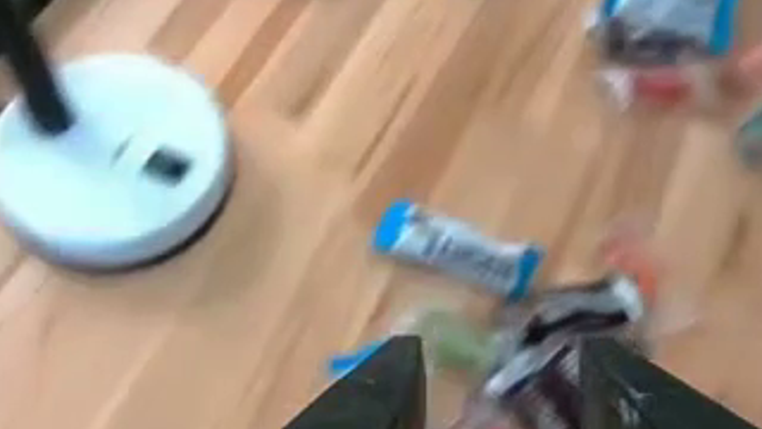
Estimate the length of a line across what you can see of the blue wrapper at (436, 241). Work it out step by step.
Real size ~ 9.3 cm
Endpoints: (381, 221), (533, 276)
Size in the image = sqrt((533 - 381)**2 + (276 - 221)**2) = 162 px
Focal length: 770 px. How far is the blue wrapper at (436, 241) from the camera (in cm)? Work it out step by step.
Distance from the camera = focal length * real size / size in the image = 770 * 9.3 / 162 = 44.2 cm
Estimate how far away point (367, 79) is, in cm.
50.2
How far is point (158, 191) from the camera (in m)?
0.409
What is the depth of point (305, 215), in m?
0.451
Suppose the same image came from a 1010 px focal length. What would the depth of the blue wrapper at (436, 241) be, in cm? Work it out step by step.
Distance from the camera = focal length * real size / size in the image = 1010 * 9.3 / 162 = 58.0 cm
